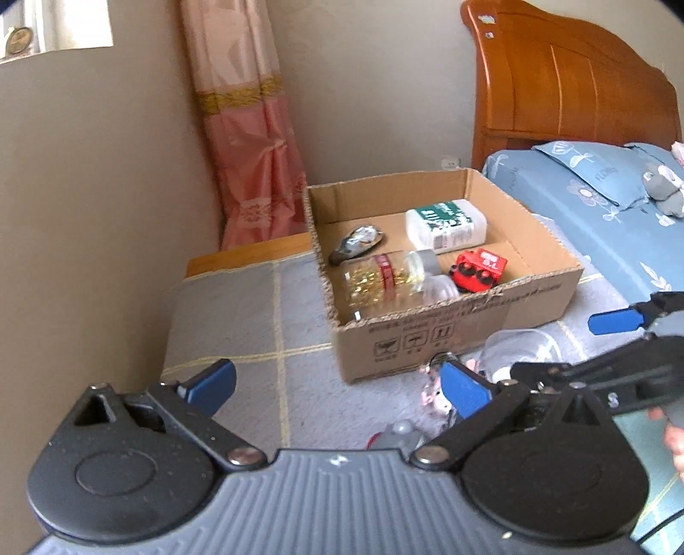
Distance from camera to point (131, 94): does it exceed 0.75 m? no
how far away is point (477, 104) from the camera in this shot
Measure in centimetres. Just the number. 94.1
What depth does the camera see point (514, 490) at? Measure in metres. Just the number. 0.044
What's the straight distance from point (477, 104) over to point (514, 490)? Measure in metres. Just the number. 1.234
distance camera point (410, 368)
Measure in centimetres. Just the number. 27.5
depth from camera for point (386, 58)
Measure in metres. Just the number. 0.898
